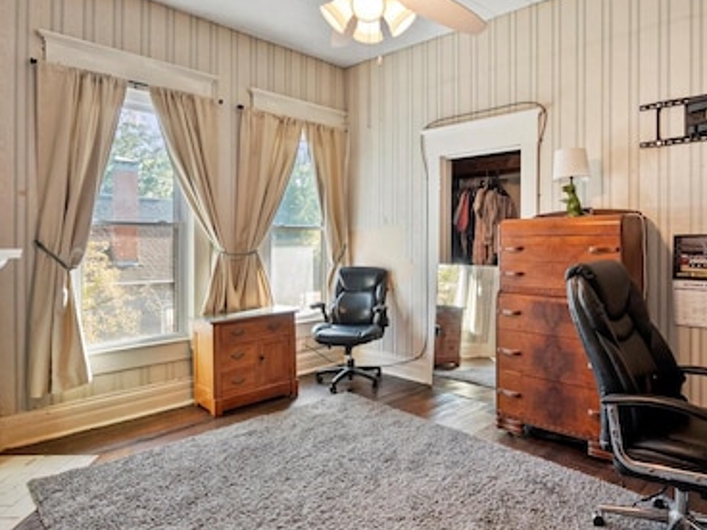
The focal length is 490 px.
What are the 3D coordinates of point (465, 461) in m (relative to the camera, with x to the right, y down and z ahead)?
(0.66, 1.12, 2.76)

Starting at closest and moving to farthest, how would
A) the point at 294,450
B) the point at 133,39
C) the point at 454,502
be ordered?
1. the point at 454,502
2. the point at 294,450
3. the point at 133,39

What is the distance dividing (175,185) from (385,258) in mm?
1928

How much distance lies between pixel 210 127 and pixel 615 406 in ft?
11.5

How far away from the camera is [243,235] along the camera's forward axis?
4.27 meters

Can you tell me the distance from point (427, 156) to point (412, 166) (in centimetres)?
20

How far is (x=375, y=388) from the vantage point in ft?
14.0

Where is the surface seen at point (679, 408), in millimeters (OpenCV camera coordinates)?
(1124, 490, 1563)

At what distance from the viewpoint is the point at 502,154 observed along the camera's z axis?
12.7 ft

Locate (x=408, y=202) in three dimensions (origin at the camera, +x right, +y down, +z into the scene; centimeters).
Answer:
(55, -59, 451)

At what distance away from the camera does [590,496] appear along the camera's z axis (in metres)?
2.31

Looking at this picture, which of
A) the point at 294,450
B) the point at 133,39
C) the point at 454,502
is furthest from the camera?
the point at 133,39

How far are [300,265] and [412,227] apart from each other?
1.16 metres

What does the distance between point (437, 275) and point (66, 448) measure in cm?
288

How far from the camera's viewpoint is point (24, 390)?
11.1 ft

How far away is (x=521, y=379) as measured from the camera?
310cm

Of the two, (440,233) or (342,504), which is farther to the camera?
(440,233)

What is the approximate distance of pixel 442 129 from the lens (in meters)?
4.15

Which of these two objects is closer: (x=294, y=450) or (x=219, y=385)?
(x=294, y=450)

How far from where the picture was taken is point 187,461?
2.95 metres

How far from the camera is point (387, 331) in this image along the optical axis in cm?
480

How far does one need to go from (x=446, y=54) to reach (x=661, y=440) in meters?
3.46

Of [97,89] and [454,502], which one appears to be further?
[97,89]
